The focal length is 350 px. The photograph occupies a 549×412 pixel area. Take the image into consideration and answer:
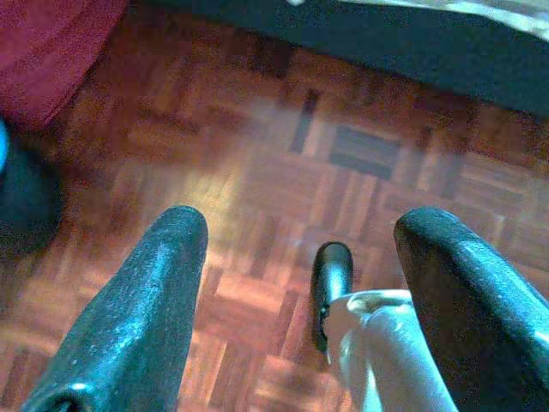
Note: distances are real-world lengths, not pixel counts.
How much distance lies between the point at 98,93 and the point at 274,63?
35.2cm

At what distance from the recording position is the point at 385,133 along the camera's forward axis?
0.669 meters

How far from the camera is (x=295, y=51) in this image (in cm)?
67.1

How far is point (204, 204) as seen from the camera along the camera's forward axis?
0.667m

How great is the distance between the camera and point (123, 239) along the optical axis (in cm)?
66.5

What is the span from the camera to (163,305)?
62 mm

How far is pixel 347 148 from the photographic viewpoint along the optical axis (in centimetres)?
66.9

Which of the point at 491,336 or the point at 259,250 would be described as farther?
the point at 259,250

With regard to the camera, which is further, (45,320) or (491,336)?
(45,320)

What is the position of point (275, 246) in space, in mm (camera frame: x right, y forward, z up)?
(-1, 660, -79)

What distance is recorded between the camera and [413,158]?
0.667m

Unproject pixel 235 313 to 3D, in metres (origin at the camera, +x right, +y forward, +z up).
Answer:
(-0.078, 0.655, -0.206)

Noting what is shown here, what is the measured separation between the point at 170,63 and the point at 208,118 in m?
0.137

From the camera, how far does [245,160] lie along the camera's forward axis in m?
0.668

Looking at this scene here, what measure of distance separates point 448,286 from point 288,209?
0.589 metres

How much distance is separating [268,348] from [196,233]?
61.8cm

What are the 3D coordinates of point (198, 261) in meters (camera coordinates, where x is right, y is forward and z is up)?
(-0.020, 0.090, -0.014)

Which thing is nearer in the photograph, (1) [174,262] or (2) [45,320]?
(1) [174,262]

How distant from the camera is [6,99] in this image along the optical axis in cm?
54.8

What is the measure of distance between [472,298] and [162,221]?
0.071 meters

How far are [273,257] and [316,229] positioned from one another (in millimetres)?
97
